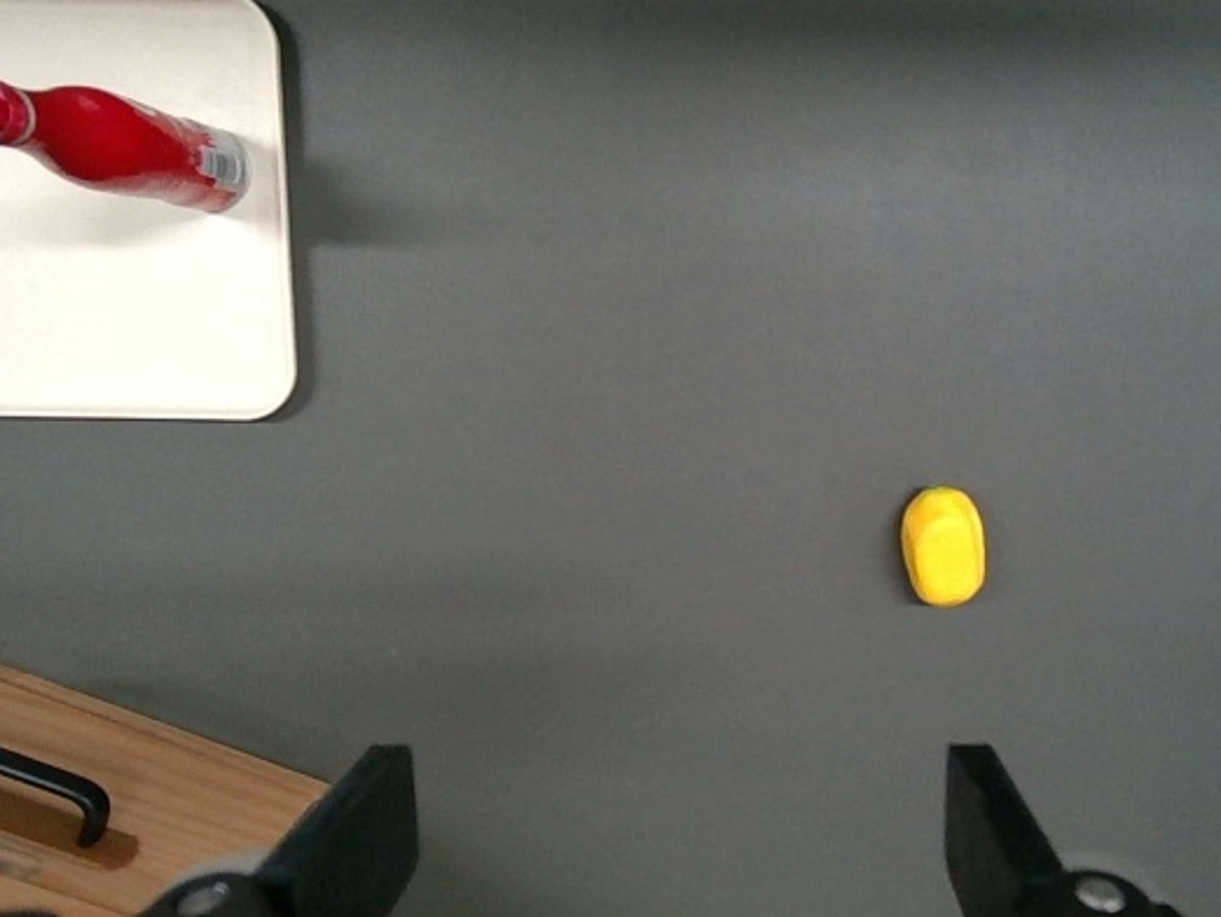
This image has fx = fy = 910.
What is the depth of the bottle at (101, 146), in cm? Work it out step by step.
True span: about 4.9 cm
Edge pixels: (88, 187), (119, 96)
Span in pixels = sqrt((119 - 88)^2 + (187 - 96)^2) = 96 px
Depth = focal length * true span / span in pixels = 910 * 4.9 / 96 = 46.4 cm
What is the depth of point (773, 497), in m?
0.615
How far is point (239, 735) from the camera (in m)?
0.632
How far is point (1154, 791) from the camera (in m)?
0.659
